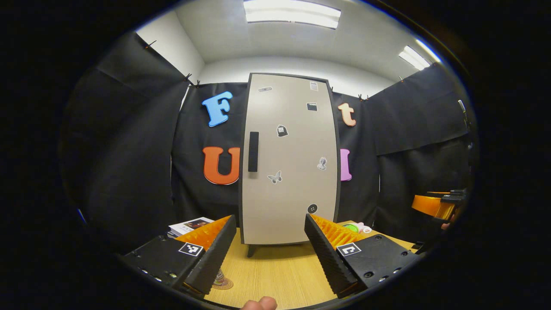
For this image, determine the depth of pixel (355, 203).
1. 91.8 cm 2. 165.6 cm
1
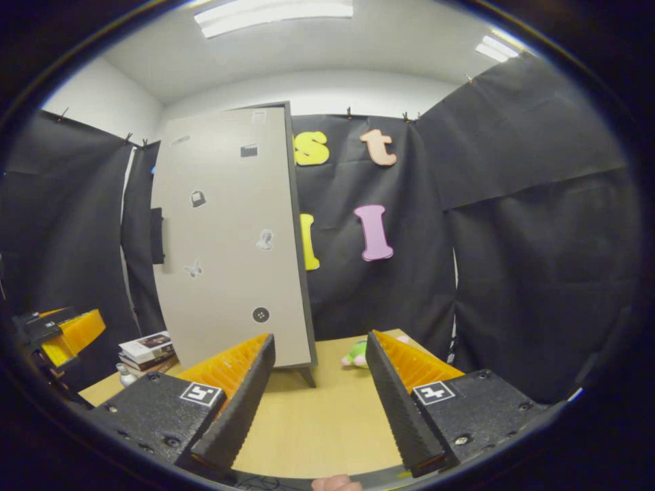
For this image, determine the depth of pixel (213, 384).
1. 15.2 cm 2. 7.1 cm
2
